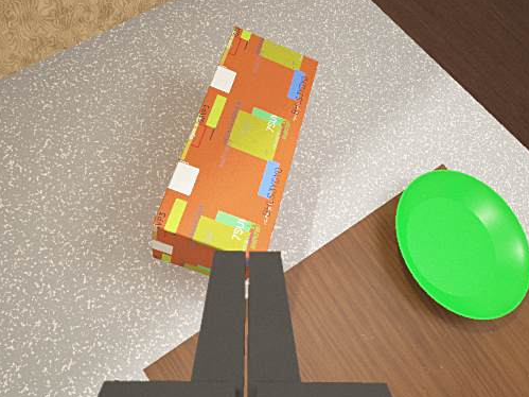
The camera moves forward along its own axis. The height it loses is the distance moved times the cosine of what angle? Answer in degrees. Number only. 29
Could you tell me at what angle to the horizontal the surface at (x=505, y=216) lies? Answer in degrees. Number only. 44
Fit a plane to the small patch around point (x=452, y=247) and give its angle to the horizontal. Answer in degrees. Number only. 0
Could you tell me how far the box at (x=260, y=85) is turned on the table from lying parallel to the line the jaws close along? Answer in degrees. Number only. 75
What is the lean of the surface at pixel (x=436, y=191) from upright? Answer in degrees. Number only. 56
